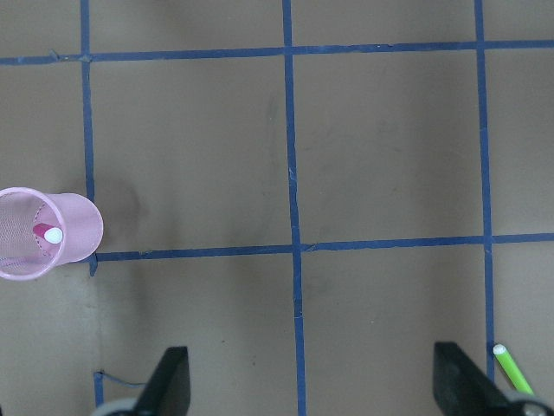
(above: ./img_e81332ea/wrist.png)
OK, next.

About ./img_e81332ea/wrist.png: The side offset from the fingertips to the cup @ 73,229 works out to 21.8 centimetres to the left.
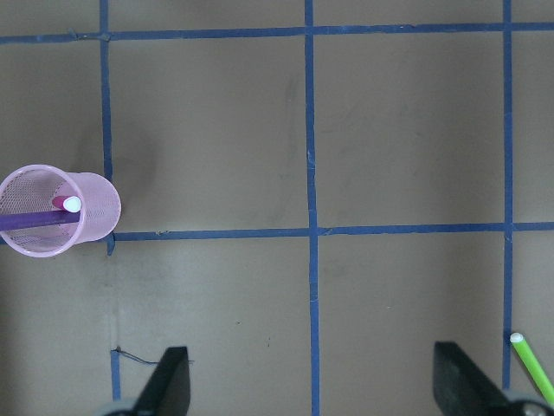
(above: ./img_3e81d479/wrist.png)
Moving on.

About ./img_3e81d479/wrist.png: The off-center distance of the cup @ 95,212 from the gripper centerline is 20.0 centimetres to the left.
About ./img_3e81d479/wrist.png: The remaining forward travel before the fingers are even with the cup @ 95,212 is 25.5 centimetres.
